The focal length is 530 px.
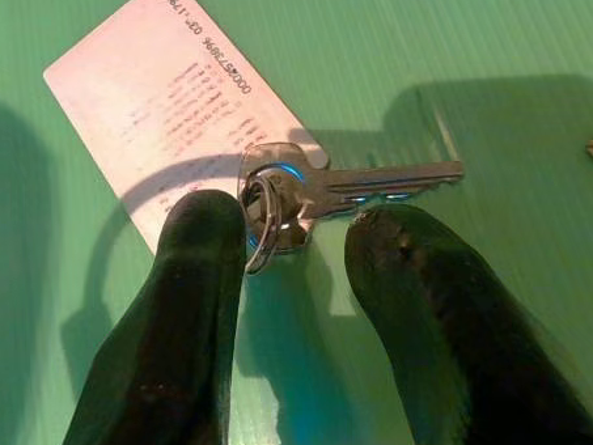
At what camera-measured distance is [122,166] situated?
136 millimetres

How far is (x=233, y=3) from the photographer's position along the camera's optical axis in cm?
14.2

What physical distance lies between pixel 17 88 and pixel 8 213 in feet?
0.124

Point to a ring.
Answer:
[272, 224]

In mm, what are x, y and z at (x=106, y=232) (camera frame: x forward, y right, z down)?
(133, -49, 2)

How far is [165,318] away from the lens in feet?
0.218

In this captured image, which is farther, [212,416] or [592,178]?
[592,178]

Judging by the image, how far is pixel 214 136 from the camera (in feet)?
0.434

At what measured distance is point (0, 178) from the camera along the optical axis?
0.143 meters

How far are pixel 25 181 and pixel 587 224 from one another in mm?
139

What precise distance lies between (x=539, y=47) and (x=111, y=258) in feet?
0.380

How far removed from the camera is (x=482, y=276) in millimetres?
75

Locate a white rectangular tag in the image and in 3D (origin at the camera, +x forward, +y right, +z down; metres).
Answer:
(168, 98), at (0.137, -0.034, -0.033)

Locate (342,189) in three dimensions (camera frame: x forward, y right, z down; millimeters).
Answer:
(123, 10, -8)

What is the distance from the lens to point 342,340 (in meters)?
0.118

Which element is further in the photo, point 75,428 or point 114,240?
point 114,240

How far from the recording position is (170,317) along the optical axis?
2.63 inches

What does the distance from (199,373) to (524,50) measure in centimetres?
11.0
